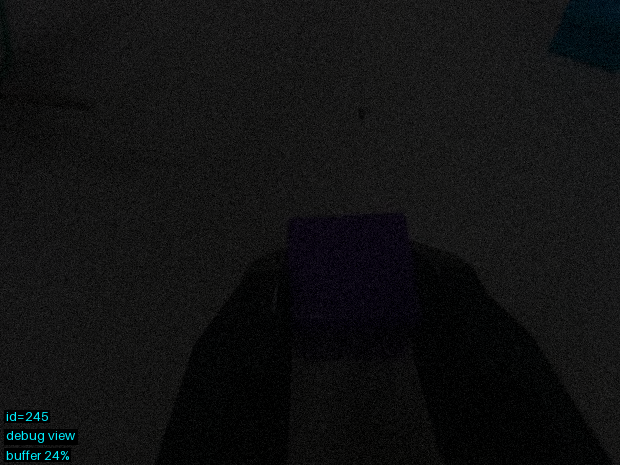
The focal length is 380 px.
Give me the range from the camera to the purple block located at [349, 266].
roughly 0.083 metres
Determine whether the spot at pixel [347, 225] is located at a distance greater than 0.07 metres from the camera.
yes
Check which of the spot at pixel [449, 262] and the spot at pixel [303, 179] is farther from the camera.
the spot at pixel [303, 179]
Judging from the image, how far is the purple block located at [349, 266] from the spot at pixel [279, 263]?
roughly 0.016 metres
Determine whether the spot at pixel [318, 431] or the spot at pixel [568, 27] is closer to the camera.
the spot at pixel [318, 431]
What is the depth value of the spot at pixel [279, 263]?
roughly 0.078 metres
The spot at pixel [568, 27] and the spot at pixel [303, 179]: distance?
roughly 0.123 metres
